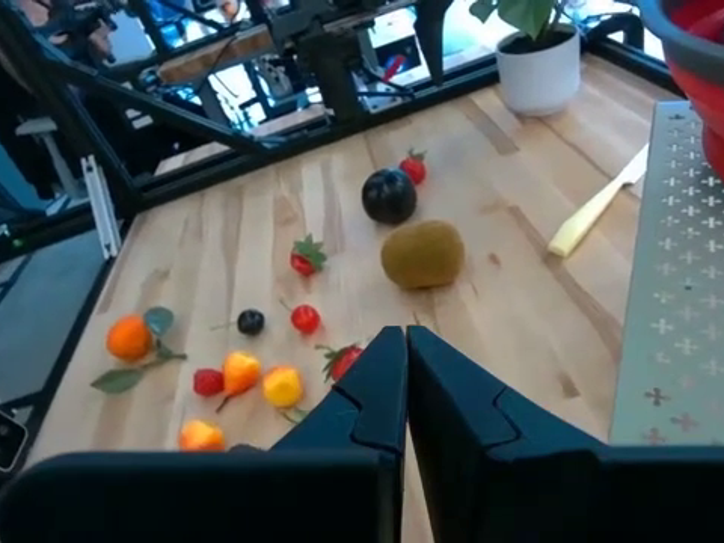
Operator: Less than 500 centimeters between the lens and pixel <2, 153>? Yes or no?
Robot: yes
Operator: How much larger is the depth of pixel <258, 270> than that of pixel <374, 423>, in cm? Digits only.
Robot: 47.5
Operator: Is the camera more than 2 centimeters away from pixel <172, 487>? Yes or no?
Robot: yes
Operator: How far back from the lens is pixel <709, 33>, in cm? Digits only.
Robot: 21.1
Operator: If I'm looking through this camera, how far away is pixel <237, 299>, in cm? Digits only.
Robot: 51.2
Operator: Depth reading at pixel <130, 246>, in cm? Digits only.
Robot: 68.7
